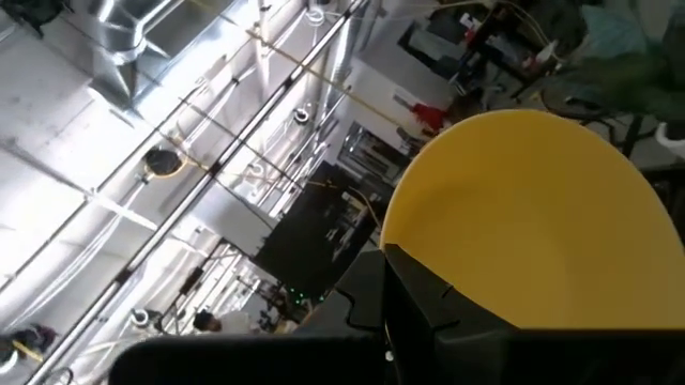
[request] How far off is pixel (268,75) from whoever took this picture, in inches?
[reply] 163.4 in
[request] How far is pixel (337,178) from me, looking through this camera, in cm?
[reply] 270.3 cm
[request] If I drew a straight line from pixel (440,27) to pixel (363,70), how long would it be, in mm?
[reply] 2151 mm
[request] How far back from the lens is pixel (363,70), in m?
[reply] 5.825 m
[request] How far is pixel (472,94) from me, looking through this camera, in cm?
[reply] 537.8 cm
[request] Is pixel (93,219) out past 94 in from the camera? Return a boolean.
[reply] True
